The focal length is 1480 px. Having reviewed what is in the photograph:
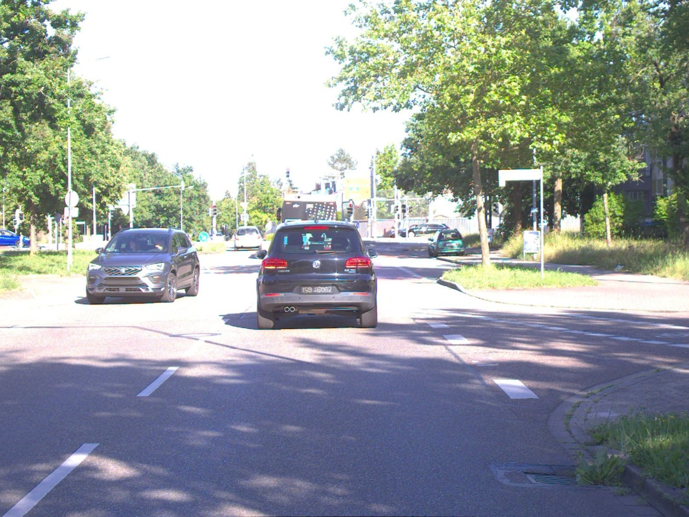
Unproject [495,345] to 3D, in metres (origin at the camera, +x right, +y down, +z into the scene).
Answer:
(1.96, 1.13, 19.20)

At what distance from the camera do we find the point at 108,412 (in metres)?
12.6

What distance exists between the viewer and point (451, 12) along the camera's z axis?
40.7 meters

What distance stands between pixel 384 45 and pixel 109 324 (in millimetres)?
17526

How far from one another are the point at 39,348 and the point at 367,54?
73.5ft

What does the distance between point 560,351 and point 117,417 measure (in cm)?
761

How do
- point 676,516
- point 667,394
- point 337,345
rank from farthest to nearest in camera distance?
point 337,345 > point 667,394 > point 676,516

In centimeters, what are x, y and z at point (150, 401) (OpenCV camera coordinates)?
(-175, 128, 1330)

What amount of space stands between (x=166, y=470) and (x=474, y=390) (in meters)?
5.18

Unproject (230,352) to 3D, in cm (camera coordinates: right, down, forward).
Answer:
(-145, 118, 1881)

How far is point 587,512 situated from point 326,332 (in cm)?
1396

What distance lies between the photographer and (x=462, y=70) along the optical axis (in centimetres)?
4444

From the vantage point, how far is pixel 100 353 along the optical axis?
18894 mm

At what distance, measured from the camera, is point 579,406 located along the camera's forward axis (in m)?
13.1

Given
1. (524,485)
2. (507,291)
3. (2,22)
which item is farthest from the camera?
(2,22)

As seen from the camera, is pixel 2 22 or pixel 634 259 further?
pixel 634 259

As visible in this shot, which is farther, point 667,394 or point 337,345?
point 337,345

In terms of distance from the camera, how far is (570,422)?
39.7ft

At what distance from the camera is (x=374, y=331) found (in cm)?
2207

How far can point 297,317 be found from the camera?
2202 centimetres

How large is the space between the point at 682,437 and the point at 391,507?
111 inches

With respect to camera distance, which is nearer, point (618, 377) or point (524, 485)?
point (524, 485)

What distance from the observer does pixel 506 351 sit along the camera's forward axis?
18.4 meters
